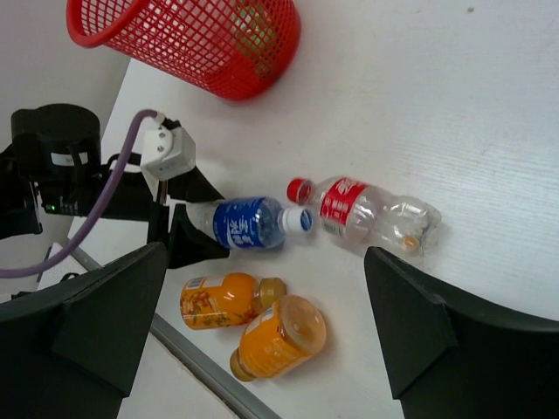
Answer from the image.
Looking at the image, is the blue-labelled bottle situated on the gripper's left or right? Answer in a sentence.
The side of the gripper that the blue-labelled bottle is on is the left.
How far should I advance the hand so its fingertips are level with the blue-labelled bottle? Answer in a sentence.
The approach-axis offset between the TCP and the blue-labelled bottle is 14.0 centimeters.
